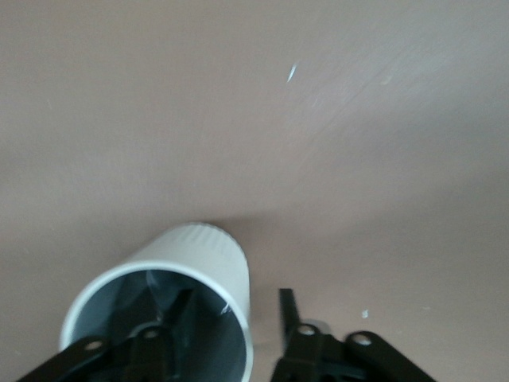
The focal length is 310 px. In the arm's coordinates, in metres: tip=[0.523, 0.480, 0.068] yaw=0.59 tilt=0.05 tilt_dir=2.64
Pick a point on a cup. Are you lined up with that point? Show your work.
Cup: pixel (206, 255)
Where the gripper would land: (242, 268)
Error right in the picture ≈ -0.015 m
Error up in the picture ≈ 0.028 m
Picture right, in the arm's axes = (cos(yaw), sin(yaw)) = (cos(0.59), sin(0.59)) = (0.831, 0.556)
Picture up, in the arm's axes = (-sin(yaw), cos(yaw)) = (-0.556, 0.831)
Move = error right * picture right + error up * picture up = -0.015 * (0.831, 0.556) + 0.028 * (-0.556, 0.831) = (-0.028, 0.015) m
Goal = tip + move = (0.523, 0.480) + (-0.028, 0.015) = (0.495, 0.495) m
Distance to move = sqrt((-0.028)^2 + 0.015^2) = 0.032 m
Lined up (within 0.02 m)? 0.032 >= 0.02, so no
